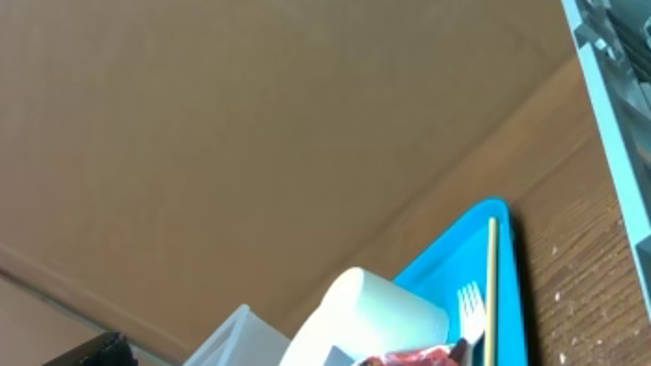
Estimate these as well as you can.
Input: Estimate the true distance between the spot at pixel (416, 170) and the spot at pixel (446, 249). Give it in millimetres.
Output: Roughly 161 mm
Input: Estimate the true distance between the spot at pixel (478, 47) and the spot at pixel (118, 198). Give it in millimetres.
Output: Roughly 478 mm
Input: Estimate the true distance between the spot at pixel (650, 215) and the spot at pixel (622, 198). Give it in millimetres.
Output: Roughly 16 mm
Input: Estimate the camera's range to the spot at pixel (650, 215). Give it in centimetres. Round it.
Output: Roughly 20 cm
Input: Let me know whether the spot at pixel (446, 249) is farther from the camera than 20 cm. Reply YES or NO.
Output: YES
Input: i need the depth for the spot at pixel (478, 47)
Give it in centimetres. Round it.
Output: Roughly 59 cm
